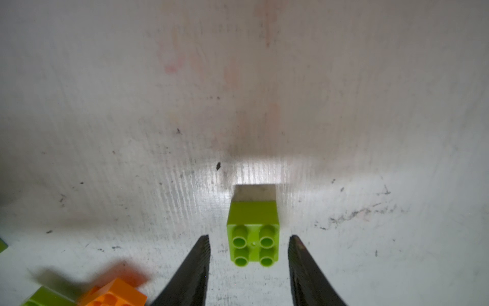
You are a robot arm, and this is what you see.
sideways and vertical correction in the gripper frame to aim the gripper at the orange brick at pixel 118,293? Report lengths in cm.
10.9 cm to the left and 7.7 cm down.
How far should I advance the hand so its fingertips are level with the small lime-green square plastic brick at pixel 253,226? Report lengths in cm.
1.1 cm.
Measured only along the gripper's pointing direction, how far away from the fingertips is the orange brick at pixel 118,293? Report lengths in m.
0.015 m.
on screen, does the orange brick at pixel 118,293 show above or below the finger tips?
Below.
